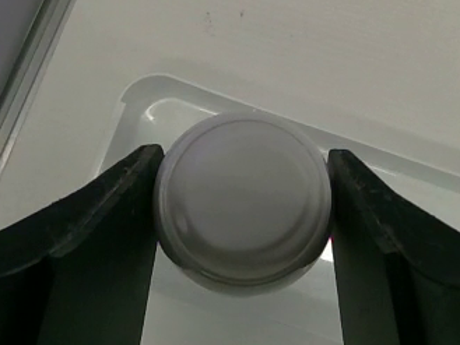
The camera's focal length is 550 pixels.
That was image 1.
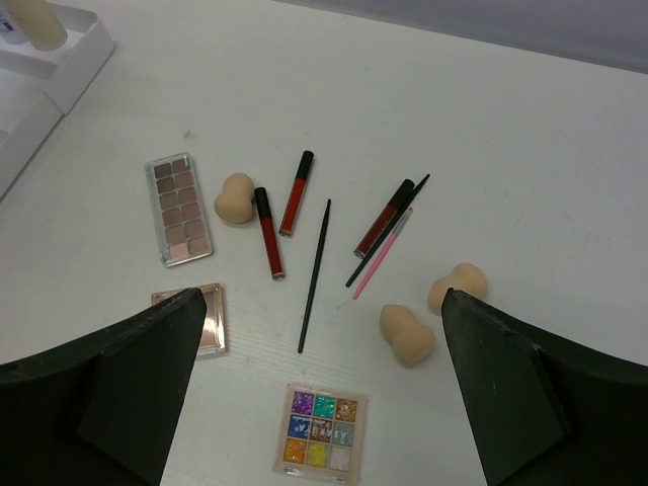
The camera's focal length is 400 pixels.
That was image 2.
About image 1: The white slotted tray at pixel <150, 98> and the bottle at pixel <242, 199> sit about 17.8 centimeters from each other.
